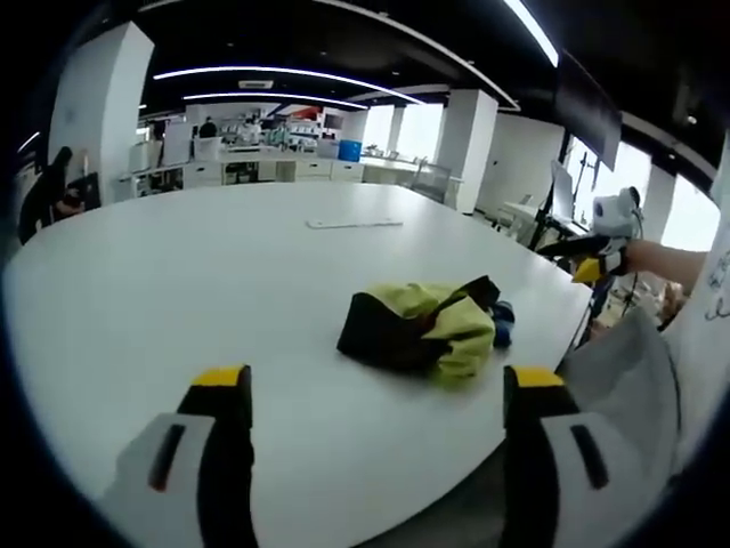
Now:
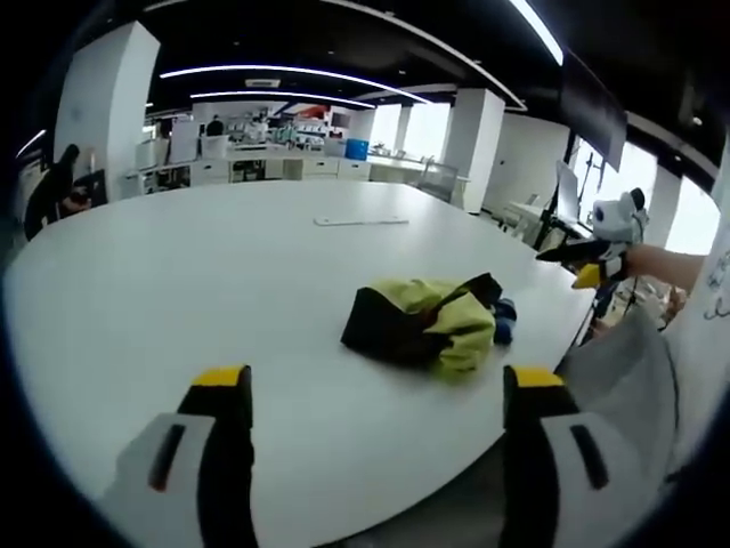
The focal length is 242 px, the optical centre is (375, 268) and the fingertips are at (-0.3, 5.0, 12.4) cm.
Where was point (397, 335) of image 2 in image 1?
[394, 340]
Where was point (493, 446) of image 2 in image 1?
[494, 452]
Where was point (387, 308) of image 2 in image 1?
[383, 313]
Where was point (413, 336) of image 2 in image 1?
[411, 342]
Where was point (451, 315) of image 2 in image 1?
[449, 320]
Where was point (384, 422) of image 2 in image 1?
[383, 431]
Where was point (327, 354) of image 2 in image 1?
[323, 361]
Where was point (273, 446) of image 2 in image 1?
[272, 449]
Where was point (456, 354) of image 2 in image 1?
[455, 360]
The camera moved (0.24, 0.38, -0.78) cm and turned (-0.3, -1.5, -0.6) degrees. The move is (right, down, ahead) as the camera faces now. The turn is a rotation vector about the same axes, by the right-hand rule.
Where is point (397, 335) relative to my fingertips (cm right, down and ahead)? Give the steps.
In image 1: (394, 340)
Lens distortion: small
With the camera's turn undone = (394, 340) rotated by (0.3, 1.5, 0.6) degrees = (400, 339)
Disparity in y = 339 - 335 = 4 px, too small to triangulate
Estimated depth: about 28.0 cm
Right of the camera: about 2.6 cm
Down from the camera: about 7.9 cm
Offset = (right, down, depth) - fingertips = (2.6, 7.9, 28.0) - (-0.3, 5.0, 12.4) = (2.9, 2.9, 15.6) cm
Between the fingers? no
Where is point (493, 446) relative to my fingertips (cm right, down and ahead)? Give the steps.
In image 1: (494, 452)
Lens distortion: too large to triangulate
Estimated depth: about 18.1 cm
Right of the camera: about 12.5 cm
Down from the camera: about 19.0 cm
Offset = (right, down, depth) - fingertips = (12.5, 19.0, 18.1) - (-0.3, 5.0, 12.4) = (12.8, 14.0, 5.7) cm
Between the fingers? no
